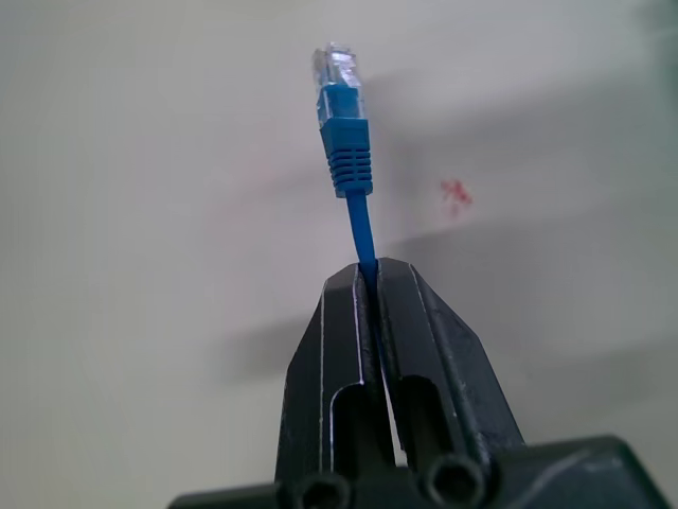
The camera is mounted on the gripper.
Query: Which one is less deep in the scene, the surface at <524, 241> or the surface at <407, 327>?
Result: the surface at <407, 327>
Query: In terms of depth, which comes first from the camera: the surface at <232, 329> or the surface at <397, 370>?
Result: the surface at <397, 370>
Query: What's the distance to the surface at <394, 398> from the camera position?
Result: 2.6 in
